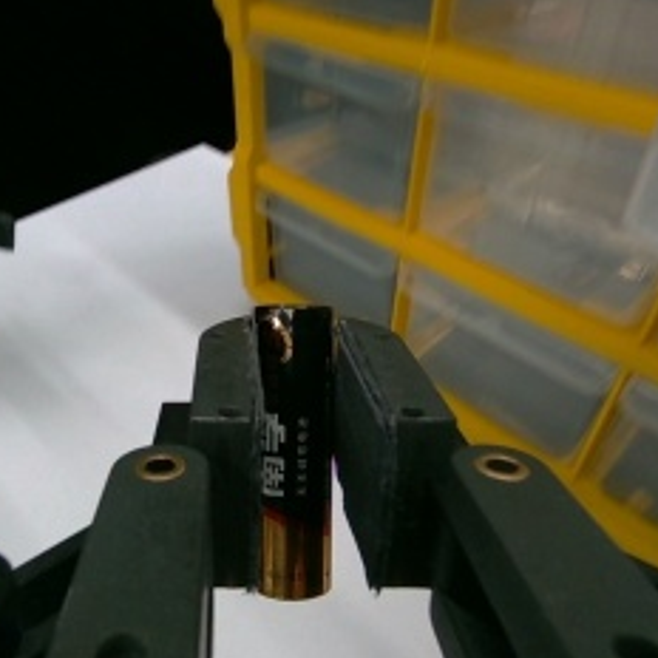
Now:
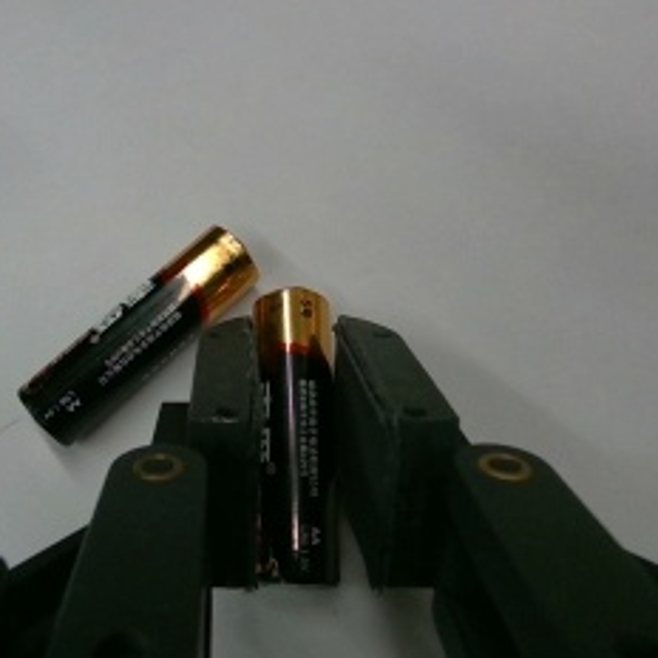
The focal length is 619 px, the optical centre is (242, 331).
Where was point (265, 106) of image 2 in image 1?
hidden
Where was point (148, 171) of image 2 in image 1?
hidden
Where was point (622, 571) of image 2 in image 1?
on the gripper
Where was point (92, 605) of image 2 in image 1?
on the gripper
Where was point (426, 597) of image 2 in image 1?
on the gripper
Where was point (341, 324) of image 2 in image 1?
on the gripper
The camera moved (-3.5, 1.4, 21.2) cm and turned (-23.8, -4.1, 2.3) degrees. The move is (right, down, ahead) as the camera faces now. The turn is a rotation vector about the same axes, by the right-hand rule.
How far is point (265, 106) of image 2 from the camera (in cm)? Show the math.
In image 1: hidden, so can't triangulate
Depth by eye ≈ 14.5 cm
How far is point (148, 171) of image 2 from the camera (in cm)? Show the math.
In image 1: hidden, so can't triangulate
Depth by eye ≈ 14.2 cm
